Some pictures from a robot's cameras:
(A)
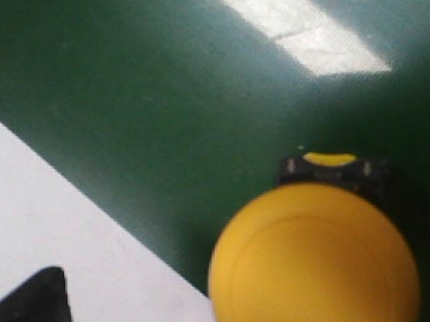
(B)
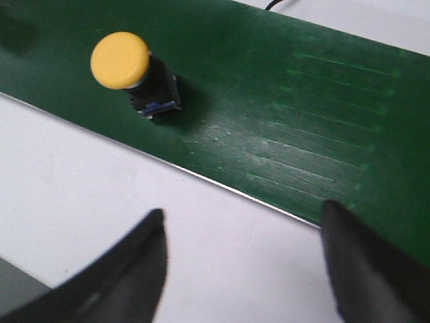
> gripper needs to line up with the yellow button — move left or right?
left
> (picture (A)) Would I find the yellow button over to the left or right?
right
